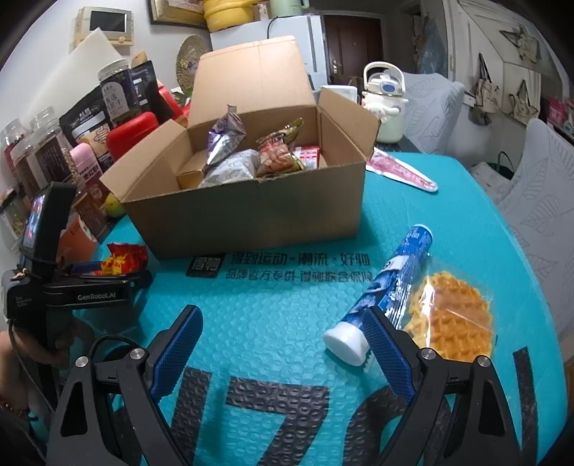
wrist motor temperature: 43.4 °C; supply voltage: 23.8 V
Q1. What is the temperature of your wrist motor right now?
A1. 43.4 °C

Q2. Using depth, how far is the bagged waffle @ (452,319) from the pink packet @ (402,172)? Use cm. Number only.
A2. 24.6

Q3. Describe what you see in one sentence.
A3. An open cardboard box with snack packets in it stands on a turquoise tablecloth, with a blue tube and a wrapped waffle to its right, bottles and jars to its left, and black gripper jaws in the foreground.

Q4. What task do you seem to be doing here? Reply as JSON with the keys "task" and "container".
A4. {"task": "packing snack items from the table into a box, or unpacking them from it", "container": "open cardboard box"}

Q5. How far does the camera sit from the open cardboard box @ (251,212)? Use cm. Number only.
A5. 18.4

